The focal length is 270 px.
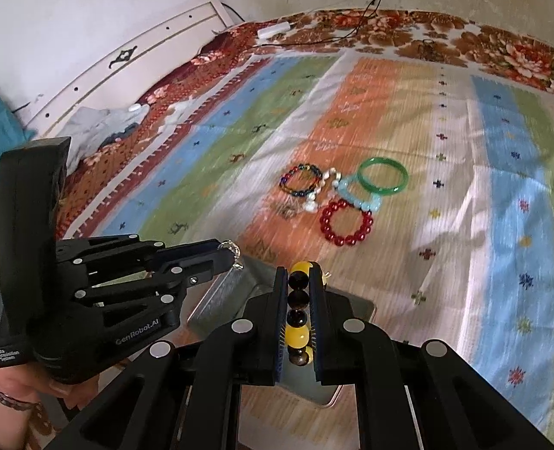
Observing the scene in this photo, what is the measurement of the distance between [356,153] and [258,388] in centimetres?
35.3

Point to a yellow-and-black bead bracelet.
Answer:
(298, 311)

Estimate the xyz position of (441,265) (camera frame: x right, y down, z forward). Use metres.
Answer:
(0.181, 0.047, 0.251)

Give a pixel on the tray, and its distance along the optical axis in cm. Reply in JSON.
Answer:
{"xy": [216, 297], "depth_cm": 24.0}

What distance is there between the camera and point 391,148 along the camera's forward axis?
1.248ft

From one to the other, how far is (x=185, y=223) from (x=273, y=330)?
0.342m

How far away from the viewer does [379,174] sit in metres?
0.357

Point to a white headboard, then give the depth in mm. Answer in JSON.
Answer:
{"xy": [152, 42], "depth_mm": 841}

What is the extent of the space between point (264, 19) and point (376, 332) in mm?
1403

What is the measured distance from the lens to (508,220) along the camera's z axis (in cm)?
25.0

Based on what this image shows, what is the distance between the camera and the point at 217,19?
3.338 feet

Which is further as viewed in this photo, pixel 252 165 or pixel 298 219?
pixel 252 165

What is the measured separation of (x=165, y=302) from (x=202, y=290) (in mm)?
197

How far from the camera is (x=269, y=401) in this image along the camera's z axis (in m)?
0.216

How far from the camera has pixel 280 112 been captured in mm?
520

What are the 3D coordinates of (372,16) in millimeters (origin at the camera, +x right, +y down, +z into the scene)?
(348, -799, 730)

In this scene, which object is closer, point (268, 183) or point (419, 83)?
point (268, 183)

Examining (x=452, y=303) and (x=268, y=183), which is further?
(x=268, y=183)

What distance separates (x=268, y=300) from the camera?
0.311ft

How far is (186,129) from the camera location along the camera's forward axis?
1.924 ft
